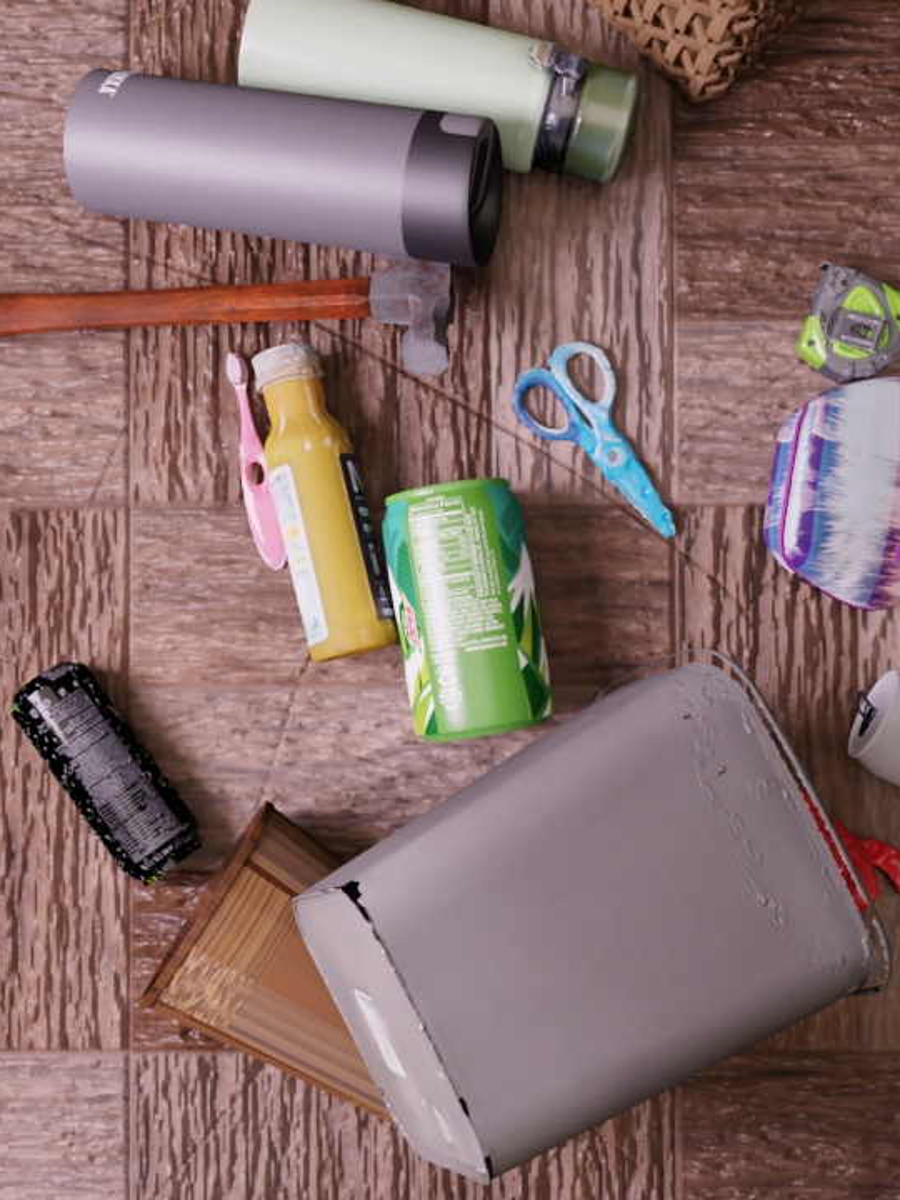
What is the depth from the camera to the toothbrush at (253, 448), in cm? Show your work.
Edges: (229, 352), (275, 569)
Real span across the line of sight ≈ 13.5 cm
Apparent span = √((275 − 229)² + (569 − 352)²) = 222 px
Focal length ≈ 1530 px
Distance = focal length × real span / apparent span = 1530 × 13.5 / 222 = 93.0 cm
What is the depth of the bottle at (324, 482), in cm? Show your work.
Edges: (282, 345), (356, 655)
Real span across the line of sight ≈ 18.9 cm
Apparent span = √((356 − 282)² + (655 − 345)²) = 319 px
Distance = focal length × real span / apparent span = 1530 × 18.9 / 319 = 90.6 cm
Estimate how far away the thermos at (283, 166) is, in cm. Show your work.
Edges: (62, 138), (501, 196)
Real span across the line of sight ≈ 25.4 cm
Apparent span = √((501 − 62)² + (196 − 138)²) = 443 px
Distance = focal length × real span / apparent span = 1530 × 25.4 / 443 = 87.7 cm
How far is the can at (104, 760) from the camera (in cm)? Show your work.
Edges: (38, 675), (173, 864)
Real span across the line of sight ≈ 13.8 cm
Apparent span = √((173 − 38)² + (864 − 675)²) = 232 px
Distance = focal length × real span / apparent span = 1530 × 13.8 / 232 = 91.0 cm
